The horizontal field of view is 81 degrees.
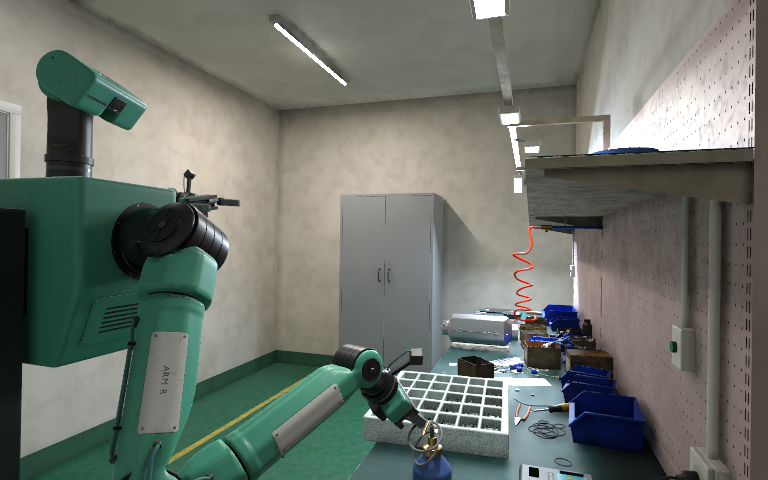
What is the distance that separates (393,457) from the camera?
1.088 meters

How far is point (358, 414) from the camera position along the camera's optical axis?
3554 millimetres

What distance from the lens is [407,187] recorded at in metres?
4.564

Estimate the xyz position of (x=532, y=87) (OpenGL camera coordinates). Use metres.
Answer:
(1.372, 1.409, -4.179)

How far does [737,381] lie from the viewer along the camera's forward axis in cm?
68.3

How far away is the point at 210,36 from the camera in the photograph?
3207mm

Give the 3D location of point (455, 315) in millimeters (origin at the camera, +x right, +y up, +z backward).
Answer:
(356, -376, -2254)

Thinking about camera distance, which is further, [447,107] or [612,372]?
[447,107]

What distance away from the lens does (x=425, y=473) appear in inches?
34.43

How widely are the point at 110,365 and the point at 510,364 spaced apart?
8.661ft

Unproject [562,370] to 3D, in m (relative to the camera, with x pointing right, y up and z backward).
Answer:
(0.728, -0.533, -1.846)

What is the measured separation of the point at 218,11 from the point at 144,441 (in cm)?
292.8

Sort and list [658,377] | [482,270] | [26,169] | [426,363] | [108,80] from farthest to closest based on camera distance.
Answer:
[482,270], [426,363], [26,169], [658,377], [108,80]

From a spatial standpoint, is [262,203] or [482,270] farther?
[262,203]

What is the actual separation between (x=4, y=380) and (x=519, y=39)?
3.360 meters

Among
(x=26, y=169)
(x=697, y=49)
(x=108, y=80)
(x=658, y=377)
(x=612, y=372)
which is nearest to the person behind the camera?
(x=108, y=80)

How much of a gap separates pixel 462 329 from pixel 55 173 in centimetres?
178.6

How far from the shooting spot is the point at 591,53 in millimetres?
3078

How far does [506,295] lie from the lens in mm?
4262

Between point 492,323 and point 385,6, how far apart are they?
78.31 inches

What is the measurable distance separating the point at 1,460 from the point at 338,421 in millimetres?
2941

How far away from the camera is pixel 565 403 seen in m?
1.397

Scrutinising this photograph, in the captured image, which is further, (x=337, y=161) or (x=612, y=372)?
(x=337, y=161)
